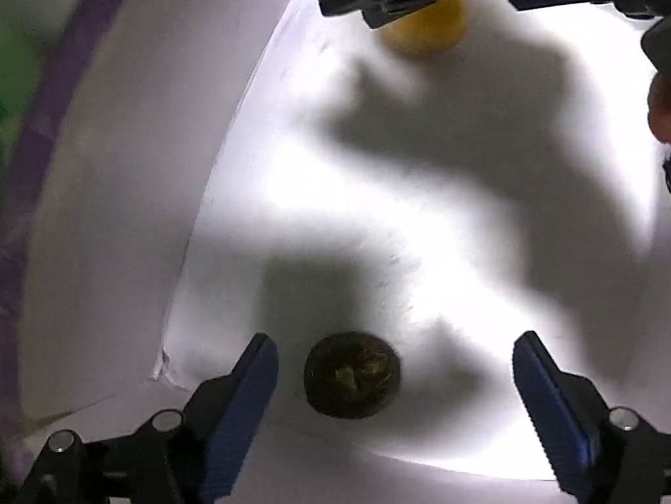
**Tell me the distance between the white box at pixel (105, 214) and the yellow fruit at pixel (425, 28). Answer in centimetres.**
The 3D distance between the white box at pixel (105, 214) and the yellow fruit at pixel (425, 28) comes to 14.3 cm.

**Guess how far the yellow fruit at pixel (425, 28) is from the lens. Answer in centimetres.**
The yellow fruit at pixel (425, 28) sits 15.7 cm from the camera.

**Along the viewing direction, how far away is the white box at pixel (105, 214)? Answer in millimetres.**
The range from the camera to the white box at pixel (105, 214) is 99 mm.

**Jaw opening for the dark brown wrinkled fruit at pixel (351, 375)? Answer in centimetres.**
The dark brown wrinkled fruit at pixel (351, 375) is roughly 4.2 cm across.

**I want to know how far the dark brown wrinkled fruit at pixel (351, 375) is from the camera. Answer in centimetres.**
In camera coordinates, the dark brown wrinkled fruit at pixel (351, 375) has a depth of 16.3 cm.

